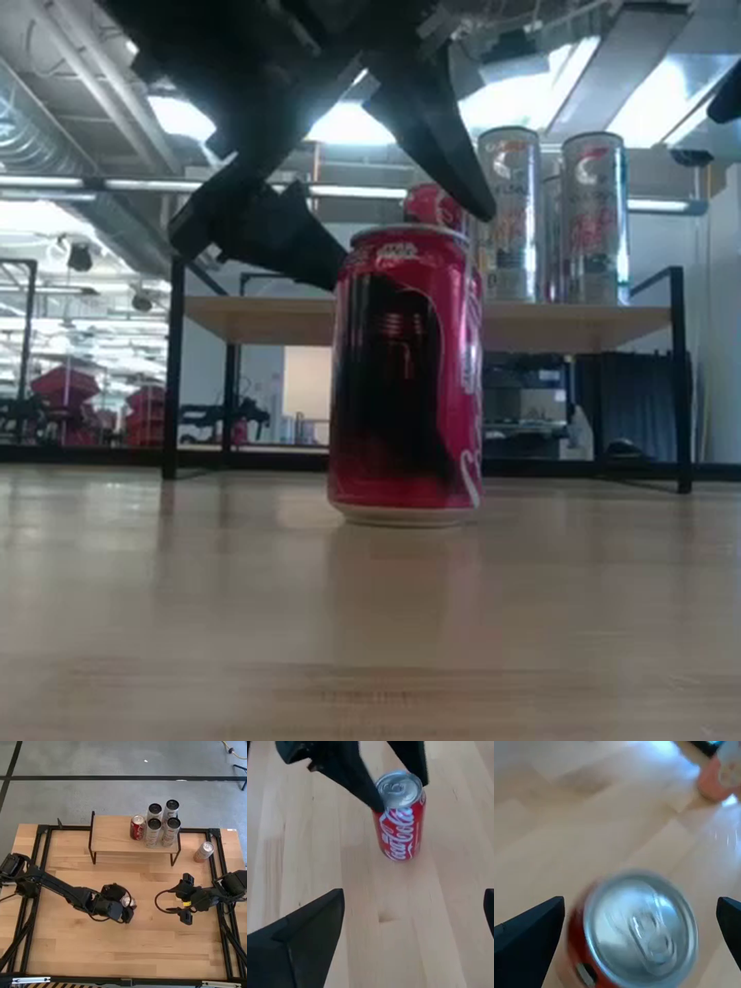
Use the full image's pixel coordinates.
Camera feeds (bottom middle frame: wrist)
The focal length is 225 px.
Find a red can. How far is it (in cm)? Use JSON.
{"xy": [400, 816], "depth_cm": 23.8}
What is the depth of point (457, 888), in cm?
32.0
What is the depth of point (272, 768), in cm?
45.4
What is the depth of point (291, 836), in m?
0.376
